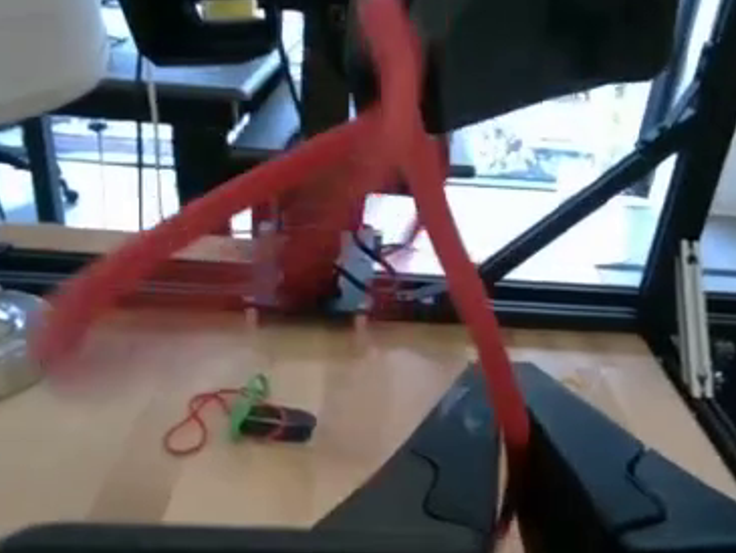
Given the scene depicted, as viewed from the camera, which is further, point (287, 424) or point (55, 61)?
point (287, 424)

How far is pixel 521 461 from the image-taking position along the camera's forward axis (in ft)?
0.293

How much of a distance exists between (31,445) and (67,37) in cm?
28.5

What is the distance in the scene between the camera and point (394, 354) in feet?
2.043

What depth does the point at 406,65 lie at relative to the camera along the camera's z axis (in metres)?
0.076

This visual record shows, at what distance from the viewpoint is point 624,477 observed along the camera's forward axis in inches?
2.54

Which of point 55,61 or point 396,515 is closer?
point 396,515

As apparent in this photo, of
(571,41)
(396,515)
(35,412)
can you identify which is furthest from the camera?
(35,412)

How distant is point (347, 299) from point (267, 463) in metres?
0.220

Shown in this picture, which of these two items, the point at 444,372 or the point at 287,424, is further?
the point at 444,372

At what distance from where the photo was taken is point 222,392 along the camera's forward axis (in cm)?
55.4

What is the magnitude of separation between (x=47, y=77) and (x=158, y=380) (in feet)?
0.842

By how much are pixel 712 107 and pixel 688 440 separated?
0.968ft

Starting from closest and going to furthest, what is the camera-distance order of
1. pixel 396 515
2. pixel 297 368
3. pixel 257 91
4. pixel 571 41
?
pixel 396 515 < pixel 571 41 < pixel 297 368 < pixel 257 91

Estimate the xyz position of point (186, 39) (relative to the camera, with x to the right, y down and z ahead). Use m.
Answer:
(-0.047, -0.062, 0.174)

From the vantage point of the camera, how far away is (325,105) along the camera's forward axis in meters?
0.555

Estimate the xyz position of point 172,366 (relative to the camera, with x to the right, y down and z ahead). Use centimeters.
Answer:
(-16.9, 7.8, 58.3)

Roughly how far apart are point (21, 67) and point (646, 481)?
1.437 ft

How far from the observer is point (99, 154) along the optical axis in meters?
2.952

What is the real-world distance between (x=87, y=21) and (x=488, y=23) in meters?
0.426

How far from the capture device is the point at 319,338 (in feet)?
2.098

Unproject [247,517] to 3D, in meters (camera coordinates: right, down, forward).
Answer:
(-0.079, 0.160, 0.440)

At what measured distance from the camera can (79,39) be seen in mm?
436
